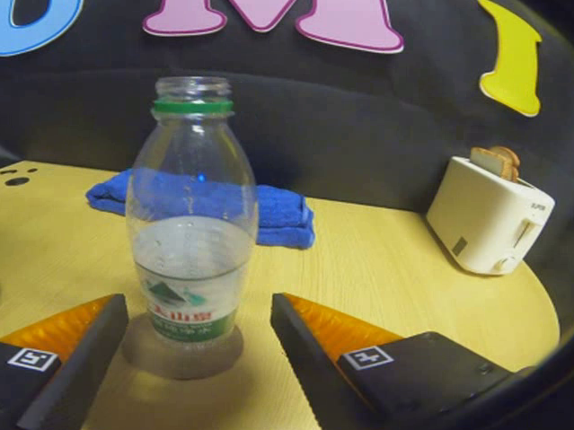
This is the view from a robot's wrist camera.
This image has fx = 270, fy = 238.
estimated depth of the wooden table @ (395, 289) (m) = 0.32
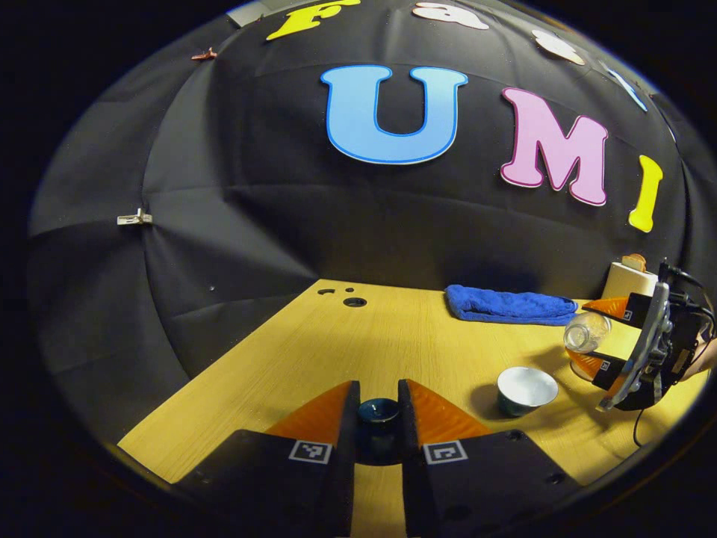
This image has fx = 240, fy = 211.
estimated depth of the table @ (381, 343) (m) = 0.41
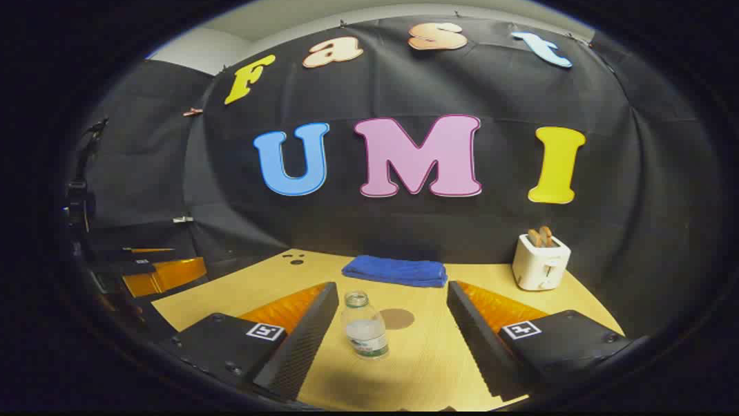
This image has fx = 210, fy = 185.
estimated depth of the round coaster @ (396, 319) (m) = 0.47
